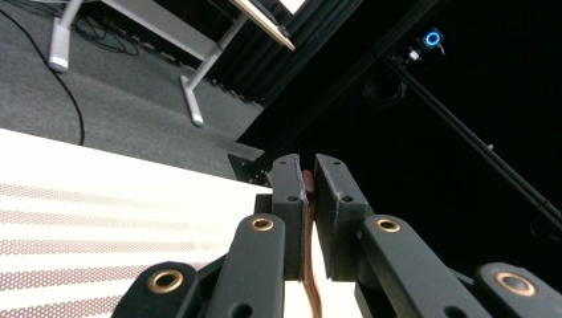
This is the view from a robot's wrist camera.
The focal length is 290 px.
Operator: Checking: how far is the spot at pixel (422, 130) from my camera right now?
Robot: 1.32 metres.
Operator: How far apart are the spot at pixel (293, 82) and the spot at pixel (422, 130) in real space, point to point?
Robot: 0.65 metres.
Operator: More than 3 metres between the camera and the spot at pixel (293, 82)? Reply YES or NO.
Robot: NO.
Operator: Out of the spot at pixel (145, 119) and the spot at pixel (74, 102), which one is the farther away?
Robot: The spot at pixel (145, 119).
Operator: Estimate the camera's range to the spot at pixel (298, 126).
Robot: 1.61 metres.
